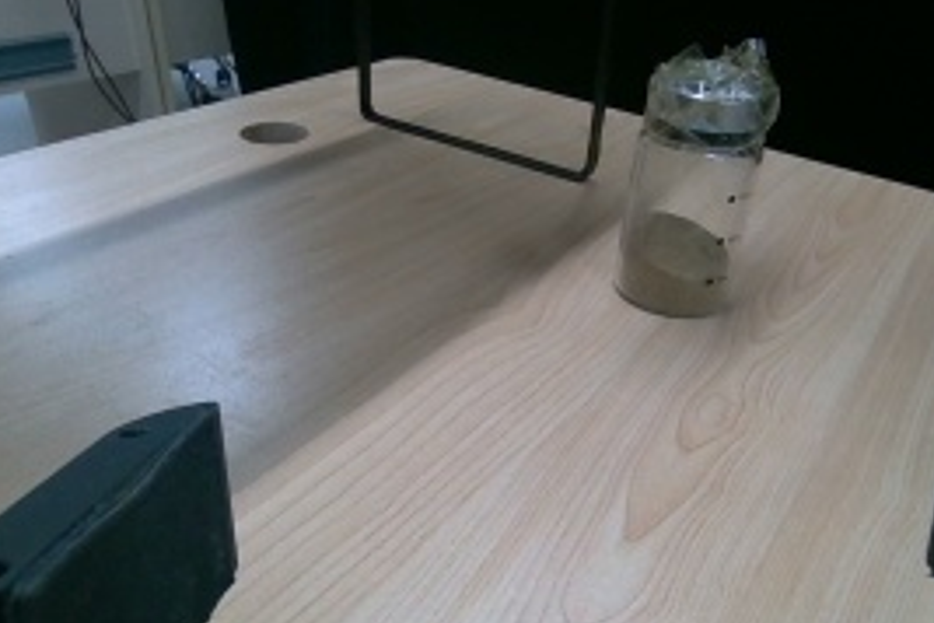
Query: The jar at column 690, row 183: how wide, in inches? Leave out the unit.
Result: 2.8
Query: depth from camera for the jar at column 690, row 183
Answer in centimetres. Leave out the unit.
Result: 45.8
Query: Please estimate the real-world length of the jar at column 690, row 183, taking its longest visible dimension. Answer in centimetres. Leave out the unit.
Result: 16.5
